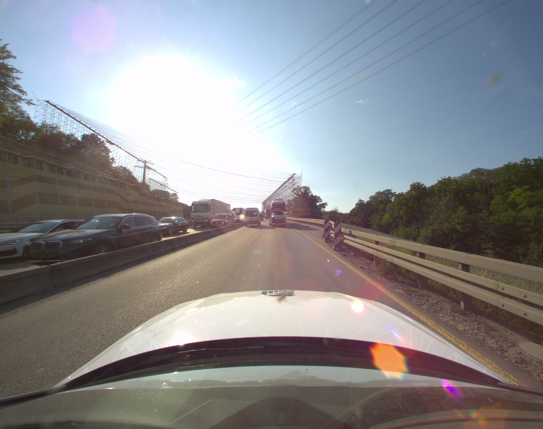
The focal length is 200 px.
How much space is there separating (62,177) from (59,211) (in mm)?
8861

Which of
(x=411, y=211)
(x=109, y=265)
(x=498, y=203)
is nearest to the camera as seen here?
(x=109, y=265)

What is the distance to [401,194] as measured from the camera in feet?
242

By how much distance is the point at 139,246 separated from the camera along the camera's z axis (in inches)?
286

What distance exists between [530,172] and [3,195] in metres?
153

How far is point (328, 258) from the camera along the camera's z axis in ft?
23.1

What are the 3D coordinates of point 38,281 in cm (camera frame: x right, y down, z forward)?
(-490, 139, 420)

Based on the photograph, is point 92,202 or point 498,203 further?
point 498,203

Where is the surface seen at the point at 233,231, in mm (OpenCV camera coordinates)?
(-4080, 1780, 19886)

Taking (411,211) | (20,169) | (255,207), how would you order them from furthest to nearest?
(411,211)
(20,169)
(255,207)

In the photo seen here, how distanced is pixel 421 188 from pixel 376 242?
267 ft

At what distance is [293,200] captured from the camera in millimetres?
74221

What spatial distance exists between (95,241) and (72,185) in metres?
67.7

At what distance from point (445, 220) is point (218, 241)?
194 ft

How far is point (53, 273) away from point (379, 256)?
764 centimetres

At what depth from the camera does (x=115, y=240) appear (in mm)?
7197

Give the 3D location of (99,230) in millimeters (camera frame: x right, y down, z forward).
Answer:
(-6113, 588, 7060)

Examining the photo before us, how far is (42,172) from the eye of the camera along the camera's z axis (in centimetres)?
4629

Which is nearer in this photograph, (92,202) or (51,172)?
(51,172)

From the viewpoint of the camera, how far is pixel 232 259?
280 inches

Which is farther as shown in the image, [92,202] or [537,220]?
[92,202]

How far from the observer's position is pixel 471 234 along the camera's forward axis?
145ft

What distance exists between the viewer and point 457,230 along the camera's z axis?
151ft
